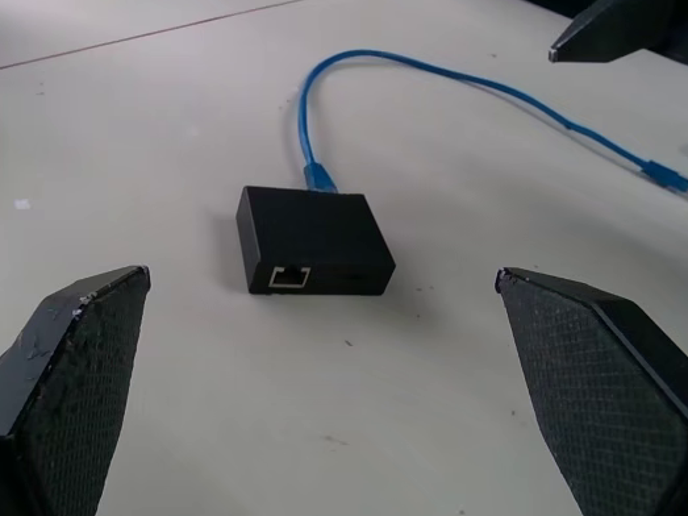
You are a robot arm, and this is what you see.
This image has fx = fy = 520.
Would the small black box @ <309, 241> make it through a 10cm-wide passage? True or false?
True
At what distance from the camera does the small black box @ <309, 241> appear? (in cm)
17.7cm
